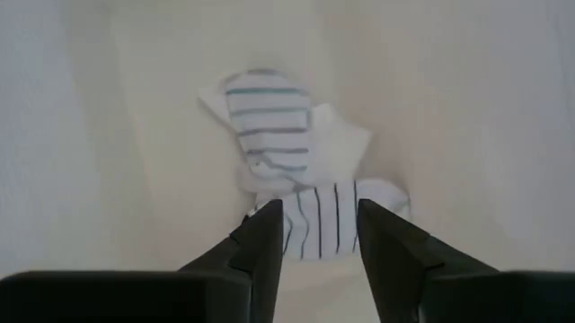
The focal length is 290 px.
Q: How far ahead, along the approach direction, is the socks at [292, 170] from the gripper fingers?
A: About 0.183 meters.
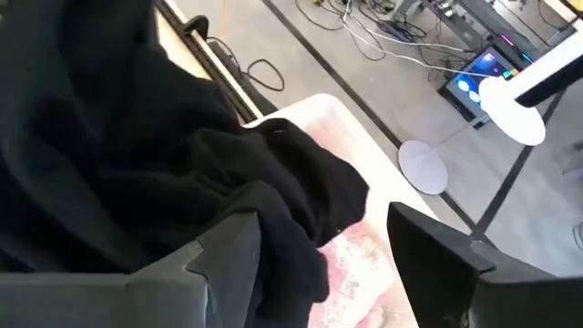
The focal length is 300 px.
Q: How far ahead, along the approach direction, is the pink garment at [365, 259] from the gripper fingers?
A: About 0.230 meters.
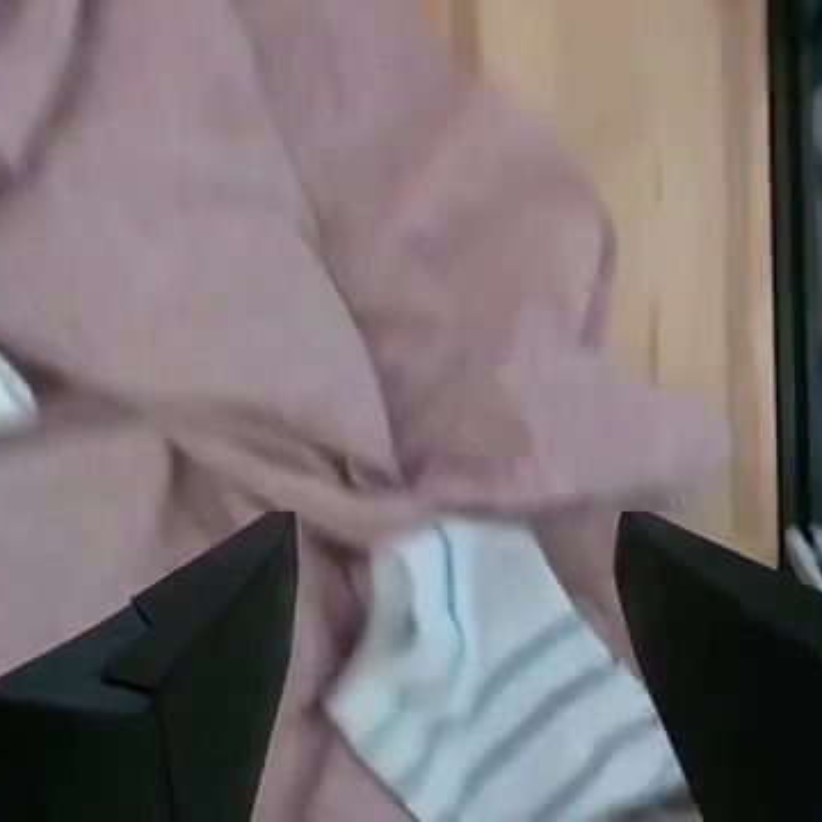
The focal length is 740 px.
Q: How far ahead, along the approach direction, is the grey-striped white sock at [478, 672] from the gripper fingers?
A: About 0.072 meters.
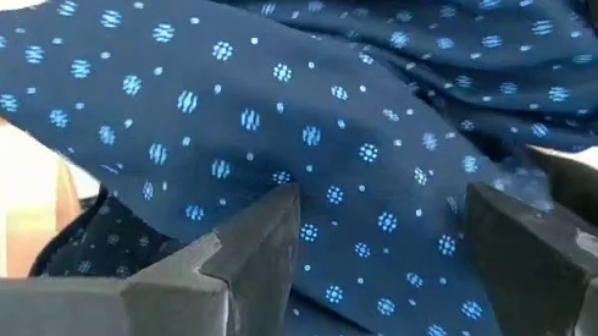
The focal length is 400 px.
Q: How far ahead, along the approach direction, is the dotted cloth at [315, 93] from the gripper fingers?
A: About 0.011 meters.
